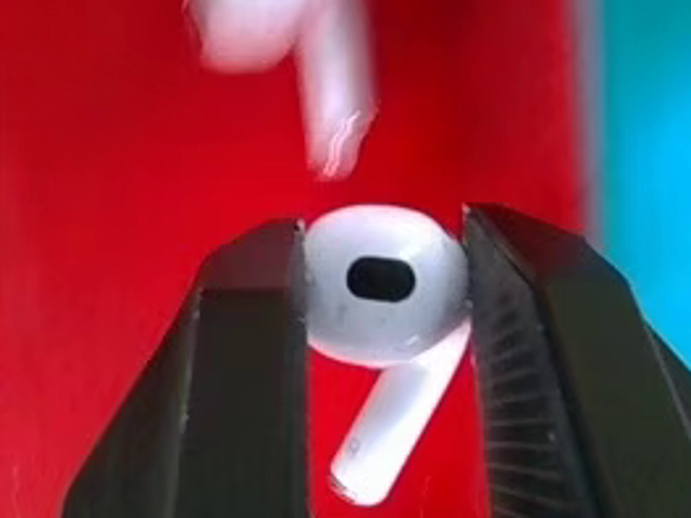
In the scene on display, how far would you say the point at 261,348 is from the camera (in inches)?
2.89

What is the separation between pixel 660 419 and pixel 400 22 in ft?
0.29

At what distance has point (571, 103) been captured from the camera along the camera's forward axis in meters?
0.14

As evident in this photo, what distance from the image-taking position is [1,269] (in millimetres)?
133

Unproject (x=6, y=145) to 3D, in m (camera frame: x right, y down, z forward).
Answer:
(-0.043, -0.015, 0.132)

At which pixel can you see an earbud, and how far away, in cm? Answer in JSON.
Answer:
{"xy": [384, 322], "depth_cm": 9.9}

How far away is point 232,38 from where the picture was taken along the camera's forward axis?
137mm

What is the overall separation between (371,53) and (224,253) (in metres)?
0.06

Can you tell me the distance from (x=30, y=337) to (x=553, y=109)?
0.246 ft

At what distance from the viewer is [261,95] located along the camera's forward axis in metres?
0.14

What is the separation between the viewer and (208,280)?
0.08 m

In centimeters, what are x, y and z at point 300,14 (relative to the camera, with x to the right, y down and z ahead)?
(-0.6, -3.3, 13.7)

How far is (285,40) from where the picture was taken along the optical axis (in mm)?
139

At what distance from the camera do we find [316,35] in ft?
0.46
